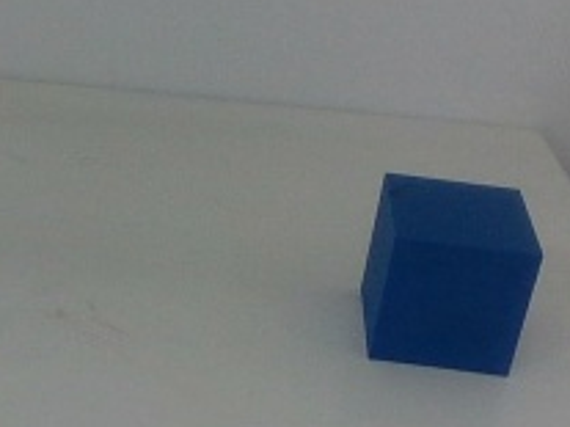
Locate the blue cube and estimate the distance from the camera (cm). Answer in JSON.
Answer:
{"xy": [444, 271], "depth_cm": 43.8}

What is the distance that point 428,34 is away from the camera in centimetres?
66.0

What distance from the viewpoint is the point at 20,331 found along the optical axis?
0.435 meters

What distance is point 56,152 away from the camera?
570 mm

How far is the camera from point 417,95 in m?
0.675

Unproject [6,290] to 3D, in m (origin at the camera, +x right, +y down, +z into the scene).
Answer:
(-0.104, 0.029, 0.457)

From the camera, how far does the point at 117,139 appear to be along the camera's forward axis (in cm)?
59.3

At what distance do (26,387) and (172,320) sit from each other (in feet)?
0.230

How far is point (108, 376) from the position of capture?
1.379ft

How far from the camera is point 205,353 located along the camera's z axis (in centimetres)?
44.3

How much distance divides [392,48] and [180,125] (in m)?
0.123

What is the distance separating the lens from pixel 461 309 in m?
0.446

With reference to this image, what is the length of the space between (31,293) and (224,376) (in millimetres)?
82

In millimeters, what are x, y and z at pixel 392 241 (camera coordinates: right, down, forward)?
(37, 10, 435)

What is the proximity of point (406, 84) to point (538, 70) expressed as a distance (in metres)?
0.069
